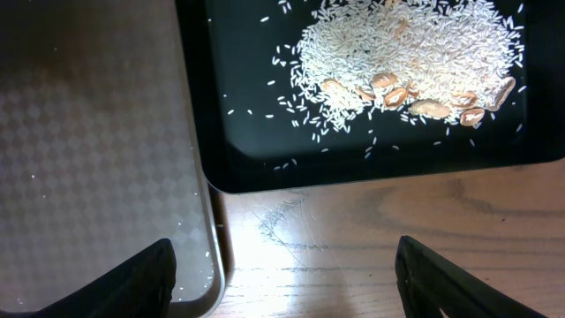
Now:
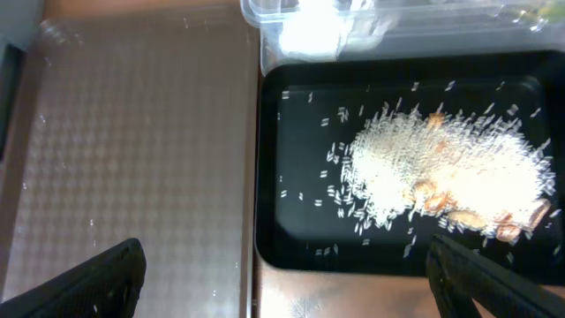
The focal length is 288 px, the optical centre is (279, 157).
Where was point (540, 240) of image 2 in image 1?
[505, 119]
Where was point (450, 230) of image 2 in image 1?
[413, 122]
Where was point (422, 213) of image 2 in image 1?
[383, 108]
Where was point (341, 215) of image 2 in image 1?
[296, 124]
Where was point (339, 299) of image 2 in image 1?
[304, 208]
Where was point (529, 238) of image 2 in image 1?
[494, 118]
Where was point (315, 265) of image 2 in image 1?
[275, 180]
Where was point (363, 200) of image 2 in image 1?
[318, 104]
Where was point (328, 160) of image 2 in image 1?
[274, 63]
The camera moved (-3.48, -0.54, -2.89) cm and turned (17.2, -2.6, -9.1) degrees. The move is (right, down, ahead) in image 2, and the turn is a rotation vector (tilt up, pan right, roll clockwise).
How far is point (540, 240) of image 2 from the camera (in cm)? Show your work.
Same point in image 1: (505, 119)
Lens distortion: small
Without the rotation = (505, 119) rotated by (-17.2, 2.6, 9.1) degrees = (529, 246)
Shift in x = 529 - 540 = -11 px
Pixels from centre = 529 - 279 = 250 px
Depth = (focal length * move right - pixels from centre * move ahead) / shift = (288 * (-3.48) - 250 * (-2.89)) / (-11) = (-1002.24 - (-722.5)) / (-11) = -279.74 / (-11) = 25.4 cm
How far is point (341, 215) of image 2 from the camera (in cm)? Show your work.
Same point in image 1: (296, 124)
Lens distortion: small
Without the rotation = (296, 124) rotated by (-17.2, 2.6, 9.1) degrees = (308, 215)
Shift in x = 308 - 341 = -33 px
Pixels from centre = 308 - 279 = 29 px
Depth = (focal length * move right - pixels from centre * move ahead) / shift = (288 * (-3.48) - 29 * (-2.89)) / (-33) = (-1002.24 - (-83.81)) / (-33) = -918.43 / (-33) = 27.8 cm
